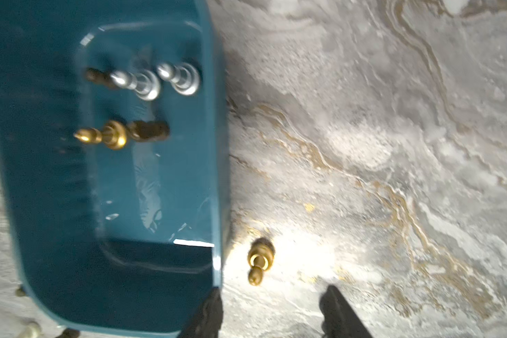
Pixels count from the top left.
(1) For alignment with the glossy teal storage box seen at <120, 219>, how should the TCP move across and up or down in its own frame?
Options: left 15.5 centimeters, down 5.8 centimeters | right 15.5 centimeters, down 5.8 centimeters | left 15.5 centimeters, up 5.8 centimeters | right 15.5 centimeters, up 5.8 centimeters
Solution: left 15.5 centimeters, down 5.8 centimeters
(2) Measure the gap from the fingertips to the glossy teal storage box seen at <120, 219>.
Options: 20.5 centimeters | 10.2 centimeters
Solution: 20.5 centimeters
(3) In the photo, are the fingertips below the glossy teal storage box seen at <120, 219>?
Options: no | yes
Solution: yes
